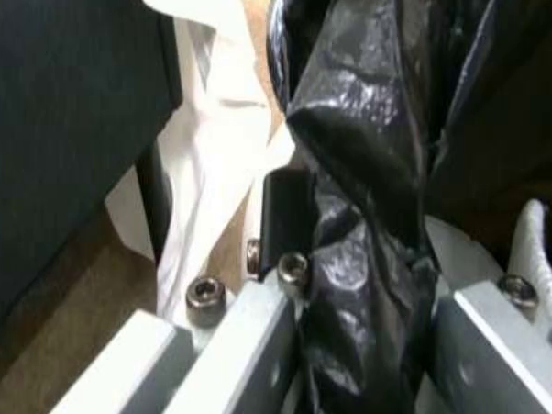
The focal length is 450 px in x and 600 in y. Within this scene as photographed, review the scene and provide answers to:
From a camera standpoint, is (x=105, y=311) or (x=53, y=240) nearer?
(x=53, y=240)

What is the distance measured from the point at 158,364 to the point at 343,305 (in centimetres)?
3.7

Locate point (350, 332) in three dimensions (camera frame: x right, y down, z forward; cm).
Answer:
(1.5, 1.9, 9.2)

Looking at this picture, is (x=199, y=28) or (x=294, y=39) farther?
(x=199, y=28)

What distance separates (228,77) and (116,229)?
0.22m

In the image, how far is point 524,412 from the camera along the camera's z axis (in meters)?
0.07

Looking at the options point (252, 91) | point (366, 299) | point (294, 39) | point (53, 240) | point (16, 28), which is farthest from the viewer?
point (252, 91)

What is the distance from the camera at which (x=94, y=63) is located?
302 mm

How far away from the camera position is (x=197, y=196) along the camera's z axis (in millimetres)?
453

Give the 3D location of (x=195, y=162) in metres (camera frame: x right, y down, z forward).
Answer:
(-0.081, -0.035, 0.458)

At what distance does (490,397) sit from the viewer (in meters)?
0.08

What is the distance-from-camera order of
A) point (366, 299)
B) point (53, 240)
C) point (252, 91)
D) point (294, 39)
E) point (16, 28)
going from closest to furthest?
point (366, 299)
point (294, 39)
point (16, 28)
point (53, 240)
point (252, 91)

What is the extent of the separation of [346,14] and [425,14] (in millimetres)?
17

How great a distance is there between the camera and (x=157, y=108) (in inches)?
14.76

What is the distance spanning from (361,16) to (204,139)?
1.216 feet

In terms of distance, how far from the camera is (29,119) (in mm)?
272

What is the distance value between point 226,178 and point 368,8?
13.91 inches

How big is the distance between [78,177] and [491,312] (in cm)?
29.7

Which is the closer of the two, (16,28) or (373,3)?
(373,3)

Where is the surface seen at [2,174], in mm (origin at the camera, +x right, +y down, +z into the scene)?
(-161, -14, 266)

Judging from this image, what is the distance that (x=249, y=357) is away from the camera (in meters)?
0.08

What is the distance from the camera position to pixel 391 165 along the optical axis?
0.09 m

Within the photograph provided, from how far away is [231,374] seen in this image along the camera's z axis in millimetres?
78
